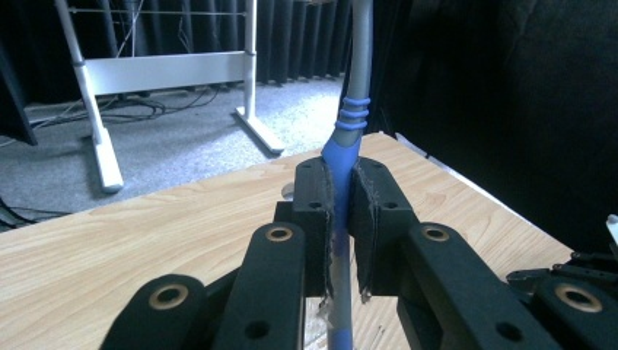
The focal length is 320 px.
Tell which is farther away: the surface at (x=550, y=150) or the surface at (x=54, y=89).
surface at (x=54, y=89)
Give the 3D distance separating the surface at (x=54, y=89) and the surface at (x=228, y=225). Give it in meters. No need to be exact. Digits only.
1.93
Give the depth of the surface at (x=228, y=225) relative to the camera. Give it in meters. No need to be exact. Digits only.
0.36
By what amount is the surface at (x=401, y=181) deeper than the surface at (x=347, y=216)? Give it in meters. No need to be exact. Digits only.
0.37
Estimate, in the real 3D scene, the distance from the surface at (x=401, y=181) to the surface at (x=427, y=88). Give it in meters. No need to be exact. Digits only.
0.98
